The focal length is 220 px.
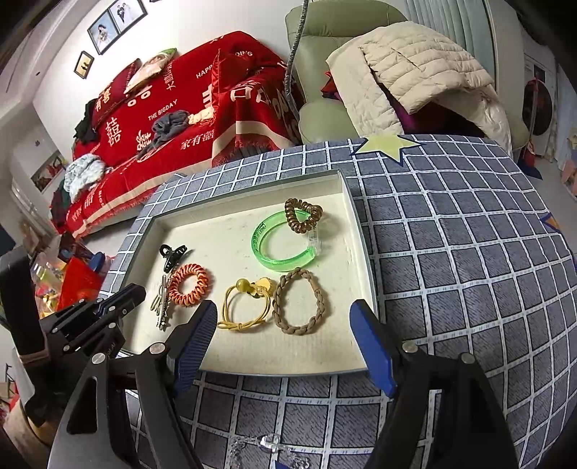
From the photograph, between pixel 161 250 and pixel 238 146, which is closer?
pixel 161 250

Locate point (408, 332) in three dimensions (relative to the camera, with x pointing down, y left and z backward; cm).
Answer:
(6.9, -10.1, -14.9)

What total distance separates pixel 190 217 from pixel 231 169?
0.132 m

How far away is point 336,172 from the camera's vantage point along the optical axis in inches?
9.61

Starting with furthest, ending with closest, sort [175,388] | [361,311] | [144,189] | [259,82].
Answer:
[144,189] > [259,82] > [361,311] > [175,388]

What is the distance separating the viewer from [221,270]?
0.241 meters

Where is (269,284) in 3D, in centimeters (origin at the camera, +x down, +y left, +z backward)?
(3.5, 1.2, -20.3)

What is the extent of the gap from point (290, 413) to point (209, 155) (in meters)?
0.997

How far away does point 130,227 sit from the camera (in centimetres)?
150.7

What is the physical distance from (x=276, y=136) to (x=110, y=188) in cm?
123.5

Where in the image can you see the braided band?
[298, 305]

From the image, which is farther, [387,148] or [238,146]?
[238,146]

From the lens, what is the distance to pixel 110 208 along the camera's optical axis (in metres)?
1.218

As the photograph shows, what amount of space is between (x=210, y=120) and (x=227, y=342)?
3.936 ft

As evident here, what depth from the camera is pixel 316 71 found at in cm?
78.5

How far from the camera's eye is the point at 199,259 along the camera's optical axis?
0.864ft

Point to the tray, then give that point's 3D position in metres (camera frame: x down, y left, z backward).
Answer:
(231, 369), at (0.108, 0.045, -0.170)

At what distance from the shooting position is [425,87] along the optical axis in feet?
1.064

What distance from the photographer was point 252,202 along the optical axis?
0.933 feet
